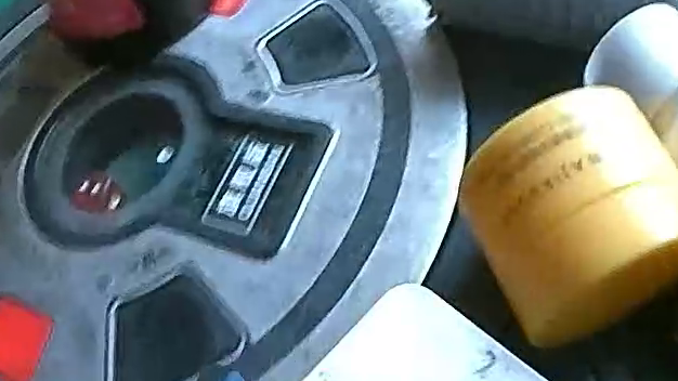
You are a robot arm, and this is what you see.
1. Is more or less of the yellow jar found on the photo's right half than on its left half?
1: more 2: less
1
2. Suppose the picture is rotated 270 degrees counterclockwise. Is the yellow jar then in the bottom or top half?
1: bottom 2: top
1
